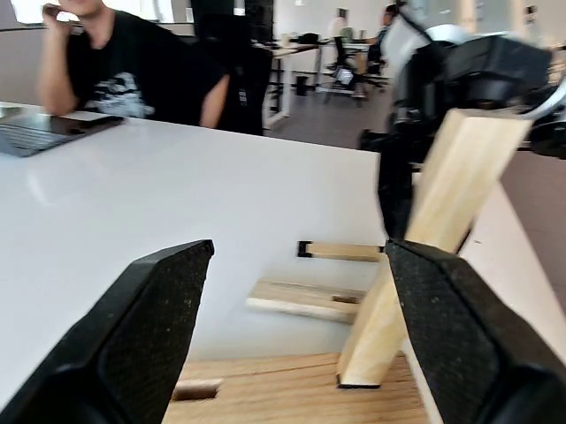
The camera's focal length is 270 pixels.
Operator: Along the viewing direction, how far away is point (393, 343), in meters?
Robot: 0.199 meters.
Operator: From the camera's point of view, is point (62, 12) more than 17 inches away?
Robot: Yep.
